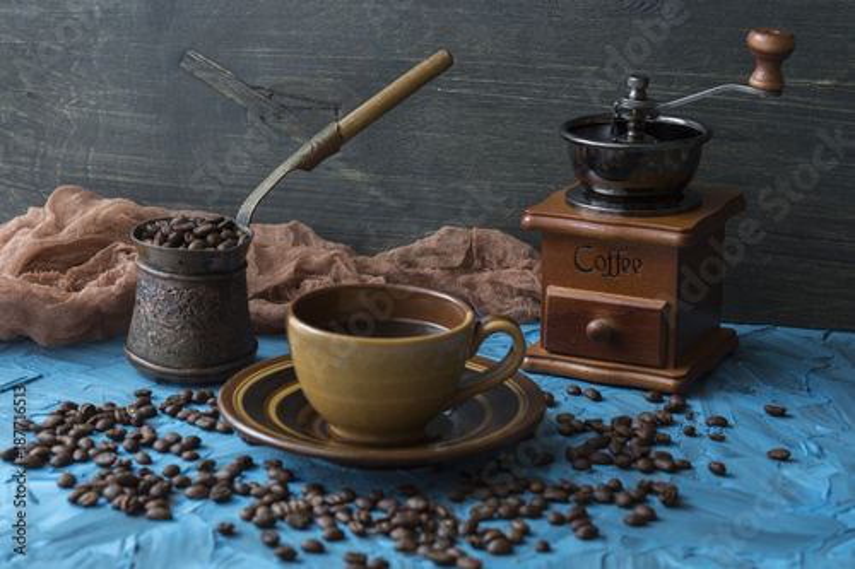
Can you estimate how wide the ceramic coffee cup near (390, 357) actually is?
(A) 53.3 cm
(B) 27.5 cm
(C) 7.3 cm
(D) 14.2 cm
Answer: C
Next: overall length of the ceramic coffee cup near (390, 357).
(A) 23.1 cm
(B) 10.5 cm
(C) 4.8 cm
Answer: B
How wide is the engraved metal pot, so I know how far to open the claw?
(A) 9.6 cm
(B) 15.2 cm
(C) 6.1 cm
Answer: C
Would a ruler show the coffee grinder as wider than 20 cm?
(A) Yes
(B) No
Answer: B
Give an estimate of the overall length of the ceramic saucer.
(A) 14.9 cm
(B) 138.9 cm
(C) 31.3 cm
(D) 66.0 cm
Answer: A
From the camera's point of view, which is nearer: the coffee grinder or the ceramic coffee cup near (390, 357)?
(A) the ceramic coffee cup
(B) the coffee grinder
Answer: A
